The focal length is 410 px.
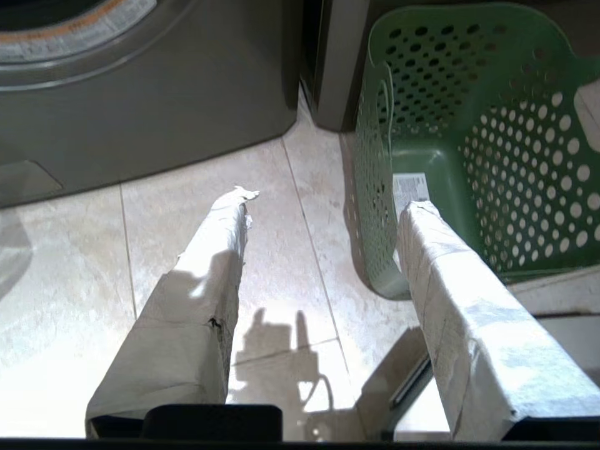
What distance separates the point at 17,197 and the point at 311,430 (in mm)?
652

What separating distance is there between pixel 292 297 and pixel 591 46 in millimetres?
709

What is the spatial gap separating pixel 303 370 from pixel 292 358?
1.02 inches

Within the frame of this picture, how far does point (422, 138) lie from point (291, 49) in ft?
1.079

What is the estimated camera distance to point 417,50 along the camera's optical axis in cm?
62.5

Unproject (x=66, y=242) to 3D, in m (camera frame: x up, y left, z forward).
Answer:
(-0.033, 0.436, 0.737)

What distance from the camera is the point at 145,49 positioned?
1.703 ft

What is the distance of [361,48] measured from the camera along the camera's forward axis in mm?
620

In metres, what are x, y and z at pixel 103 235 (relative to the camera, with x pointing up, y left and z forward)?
(-0.019, 0.369, 0.745)

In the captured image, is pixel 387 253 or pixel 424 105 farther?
pixel 424 105

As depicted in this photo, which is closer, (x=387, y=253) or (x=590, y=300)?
(x=387, y=253)

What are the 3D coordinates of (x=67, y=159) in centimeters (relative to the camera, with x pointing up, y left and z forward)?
(10.8, 38.2, 65.0)

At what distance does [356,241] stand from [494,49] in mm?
377

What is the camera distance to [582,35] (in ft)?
2.334

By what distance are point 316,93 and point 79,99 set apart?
1.294 ft

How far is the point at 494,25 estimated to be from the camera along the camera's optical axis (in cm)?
59.6

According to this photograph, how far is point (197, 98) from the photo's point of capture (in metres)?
0.634

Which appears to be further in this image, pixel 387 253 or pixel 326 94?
pixel 326 94

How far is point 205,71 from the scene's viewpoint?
0.589 metres

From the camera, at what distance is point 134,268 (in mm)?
727

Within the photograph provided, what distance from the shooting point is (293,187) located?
2.611 ft
